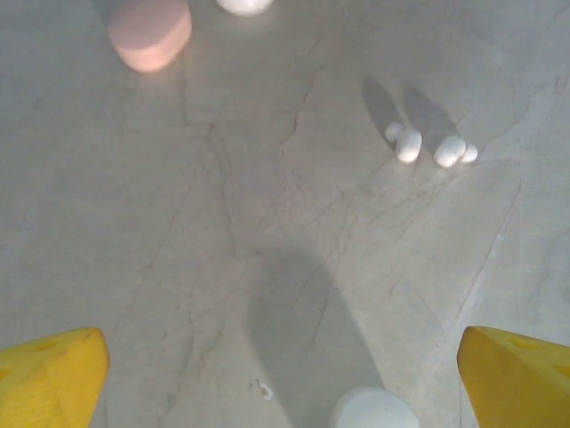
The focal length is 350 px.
For the white stemmed plastic earbud at 406,138, the width is twenty-four millimetres.
